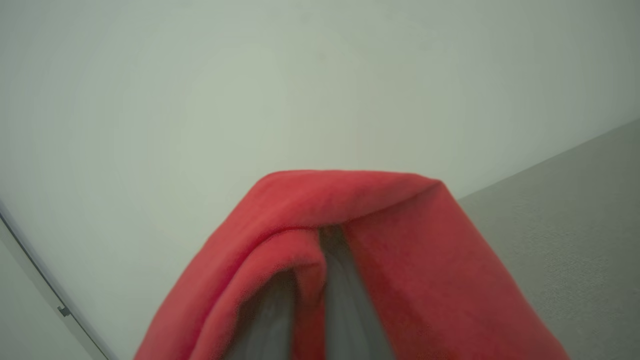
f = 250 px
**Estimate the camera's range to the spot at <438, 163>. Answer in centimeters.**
58.8

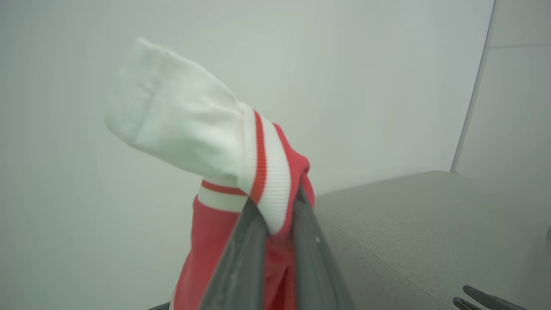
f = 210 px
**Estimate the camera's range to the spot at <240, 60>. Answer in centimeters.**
51.0

